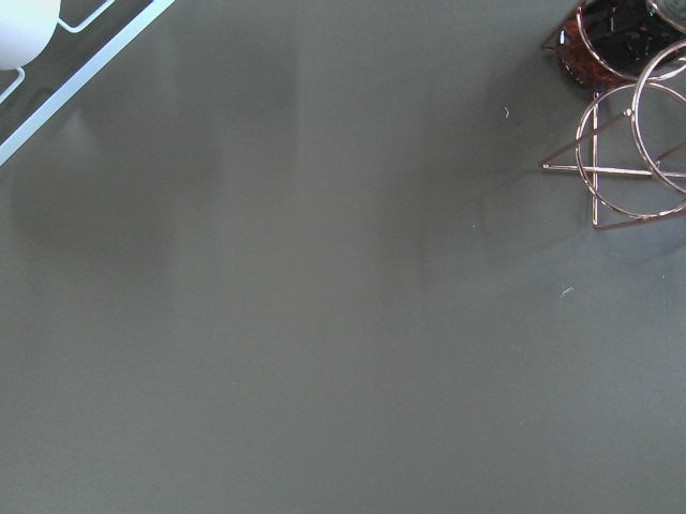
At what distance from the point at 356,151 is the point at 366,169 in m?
0.015

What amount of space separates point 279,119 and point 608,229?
248 millimetres

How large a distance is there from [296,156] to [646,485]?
13.72 inches

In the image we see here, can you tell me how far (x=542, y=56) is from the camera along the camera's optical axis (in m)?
0.375

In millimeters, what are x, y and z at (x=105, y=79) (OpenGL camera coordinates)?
(-174, 132, -363)

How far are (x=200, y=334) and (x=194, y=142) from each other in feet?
0.455

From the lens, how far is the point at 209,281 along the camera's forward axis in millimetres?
357

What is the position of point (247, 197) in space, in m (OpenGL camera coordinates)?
(-0.070, 0.045, -0.361)

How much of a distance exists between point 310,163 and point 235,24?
0.118m

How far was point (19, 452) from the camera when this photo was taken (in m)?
0.346

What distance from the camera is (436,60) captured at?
0.372 meters

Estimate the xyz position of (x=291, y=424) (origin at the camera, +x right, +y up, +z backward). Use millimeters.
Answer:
(-37, -117, -353)

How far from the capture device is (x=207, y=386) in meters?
0.352

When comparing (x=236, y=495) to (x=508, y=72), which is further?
(x=508, y=72)

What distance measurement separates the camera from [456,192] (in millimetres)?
366

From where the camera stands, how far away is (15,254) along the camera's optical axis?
354 mm

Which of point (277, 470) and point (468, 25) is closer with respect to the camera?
point (277, 470)

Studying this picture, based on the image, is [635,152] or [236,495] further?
[635,152]

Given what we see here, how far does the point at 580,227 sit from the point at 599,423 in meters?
0.143

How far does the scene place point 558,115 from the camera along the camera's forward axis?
14.67 inches

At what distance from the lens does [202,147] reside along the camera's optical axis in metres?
0.362
